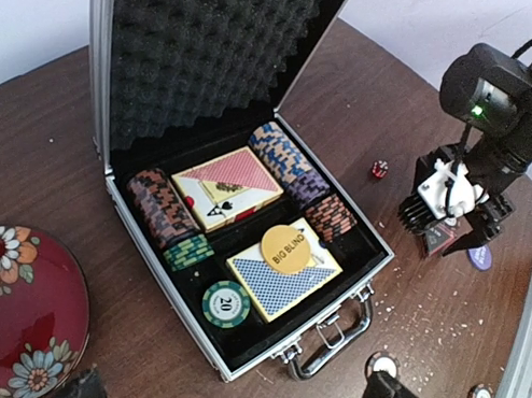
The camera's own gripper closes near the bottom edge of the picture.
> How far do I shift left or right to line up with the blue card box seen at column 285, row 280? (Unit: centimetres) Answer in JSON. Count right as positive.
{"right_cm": 4.4}
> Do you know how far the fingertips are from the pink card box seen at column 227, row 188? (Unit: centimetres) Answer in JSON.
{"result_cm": 26.0}
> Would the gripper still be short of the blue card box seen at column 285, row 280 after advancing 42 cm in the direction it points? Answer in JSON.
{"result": false}
